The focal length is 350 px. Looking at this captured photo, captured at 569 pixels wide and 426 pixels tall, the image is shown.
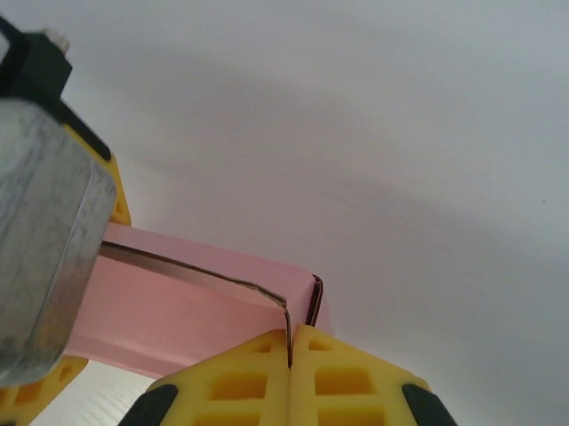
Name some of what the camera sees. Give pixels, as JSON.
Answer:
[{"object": "paper box", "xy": [179, 306]}]

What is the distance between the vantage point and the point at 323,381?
0.071m

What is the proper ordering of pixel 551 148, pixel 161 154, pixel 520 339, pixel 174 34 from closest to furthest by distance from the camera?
pixel 520 339 → pixel 551 148 → pixel 161 154 → pixel 174 34

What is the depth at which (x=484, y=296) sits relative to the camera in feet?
0.610

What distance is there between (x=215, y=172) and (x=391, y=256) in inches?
5.09

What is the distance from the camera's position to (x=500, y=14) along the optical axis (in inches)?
9.55

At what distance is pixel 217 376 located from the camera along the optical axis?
69 millimetres

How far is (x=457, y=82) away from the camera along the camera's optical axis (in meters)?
0.231

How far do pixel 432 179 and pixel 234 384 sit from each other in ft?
0.597

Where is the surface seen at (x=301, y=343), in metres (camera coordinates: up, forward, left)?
(-0.031, 0.081, -0.004)

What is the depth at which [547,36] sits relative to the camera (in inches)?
9.06

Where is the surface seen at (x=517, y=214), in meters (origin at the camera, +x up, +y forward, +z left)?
(-0.001, 0.197, -0.132)

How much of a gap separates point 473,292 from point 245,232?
0.136 meters

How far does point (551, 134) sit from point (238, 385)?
0.767ft

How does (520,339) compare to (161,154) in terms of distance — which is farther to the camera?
(161,154)

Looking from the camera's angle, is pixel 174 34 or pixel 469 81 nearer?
pixel 469 81

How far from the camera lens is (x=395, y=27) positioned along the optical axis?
25.6 cm

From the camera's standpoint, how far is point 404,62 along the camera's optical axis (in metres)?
0.244
